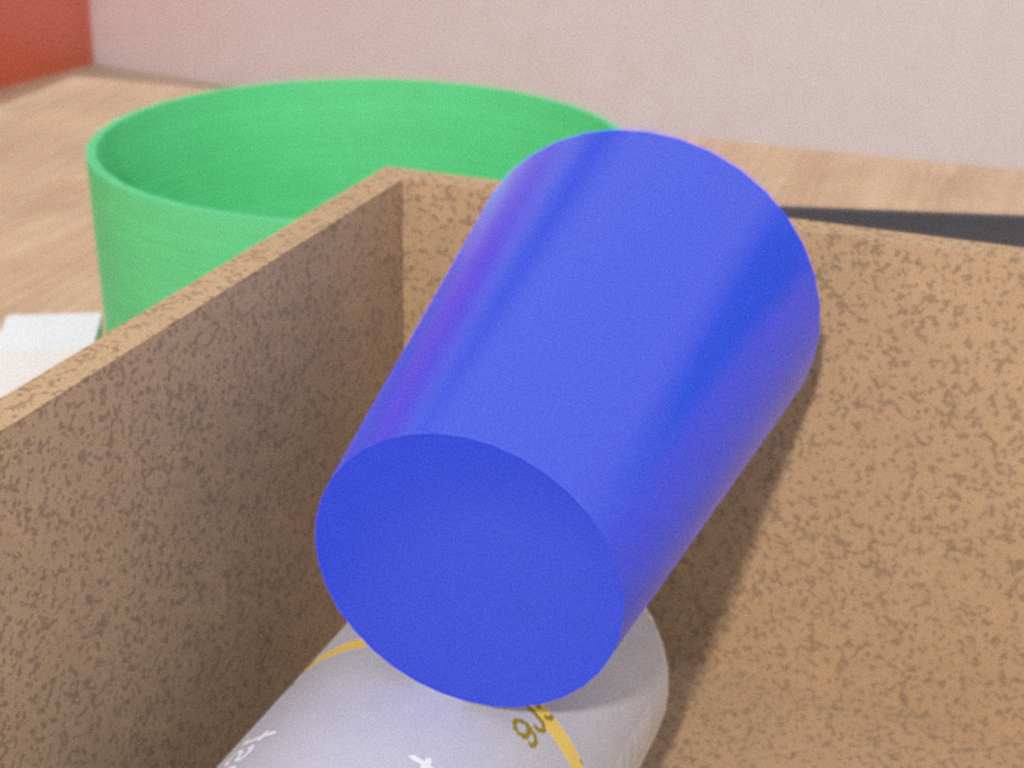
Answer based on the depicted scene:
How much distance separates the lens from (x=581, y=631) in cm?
27.3

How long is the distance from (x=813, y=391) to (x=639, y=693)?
8.9 centimetres

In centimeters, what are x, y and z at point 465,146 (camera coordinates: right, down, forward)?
(-1.7, -8.6, 60.2)

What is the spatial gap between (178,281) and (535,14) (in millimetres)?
3614

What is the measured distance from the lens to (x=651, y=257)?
0.31 m

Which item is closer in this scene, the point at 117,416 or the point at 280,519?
the point at 117,416

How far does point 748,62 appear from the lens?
3755 millimetres

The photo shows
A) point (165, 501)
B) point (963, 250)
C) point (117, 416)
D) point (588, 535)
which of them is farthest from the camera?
point (963, 250)

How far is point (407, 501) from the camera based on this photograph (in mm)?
273

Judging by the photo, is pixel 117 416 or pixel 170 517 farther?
pixel 170 517

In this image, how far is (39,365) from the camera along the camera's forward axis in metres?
0.53

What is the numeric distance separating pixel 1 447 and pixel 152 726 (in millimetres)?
84

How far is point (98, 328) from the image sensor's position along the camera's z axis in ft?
1.81

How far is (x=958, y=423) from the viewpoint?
37.1 centimetres

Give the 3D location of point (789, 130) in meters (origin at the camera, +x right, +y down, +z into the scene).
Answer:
(0.627, -0.572, 3.762)

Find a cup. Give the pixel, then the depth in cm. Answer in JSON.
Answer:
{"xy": [567, 415], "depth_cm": 27.0}

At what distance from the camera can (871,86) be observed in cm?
363.5

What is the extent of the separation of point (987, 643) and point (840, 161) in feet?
1.67
